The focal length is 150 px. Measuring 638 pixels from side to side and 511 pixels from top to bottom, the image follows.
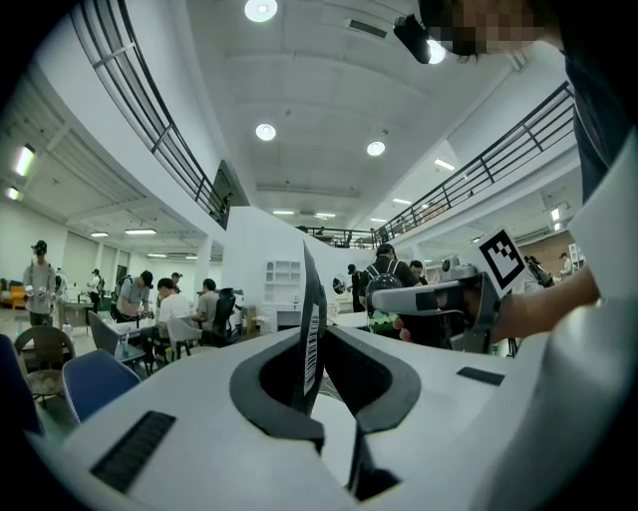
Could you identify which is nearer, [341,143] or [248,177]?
[341,143]

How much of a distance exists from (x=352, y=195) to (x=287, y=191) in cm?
369.9

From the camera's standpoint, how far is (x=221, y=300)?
2125 millimetres

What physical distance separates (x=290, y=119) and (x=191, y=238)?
490.8 cm

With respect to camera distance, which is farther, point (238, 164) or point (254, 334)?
point (238, 164)

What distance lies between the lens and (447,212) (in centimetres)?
333.8

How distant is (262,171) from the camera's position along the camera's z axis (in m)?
6.37

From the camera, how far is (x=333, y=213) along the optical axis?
10.34m

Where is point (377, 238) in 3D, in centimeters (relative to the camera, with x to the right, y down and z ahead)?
(296.1, -80.4, 745.8)

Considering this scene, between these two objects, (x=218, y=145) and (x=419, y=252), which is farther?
(x=419, y=252)

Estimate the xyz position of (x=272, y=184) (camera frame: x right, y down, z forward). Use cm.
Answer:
(-247.7, -367.2, 737.8)

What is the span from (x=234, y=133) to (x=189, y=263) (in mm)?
6229

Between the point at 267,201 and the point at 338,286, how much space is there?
706.0cm

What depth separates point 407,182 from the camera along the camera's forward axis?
6.61m

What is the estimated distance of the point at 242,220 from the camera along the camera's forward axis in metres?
4.87

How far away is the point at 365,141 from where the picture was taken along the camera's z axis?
4.78 metres

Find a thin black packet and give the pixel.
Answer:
(310,344)

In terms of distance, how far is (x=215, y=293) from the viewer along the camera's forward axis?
2.31m
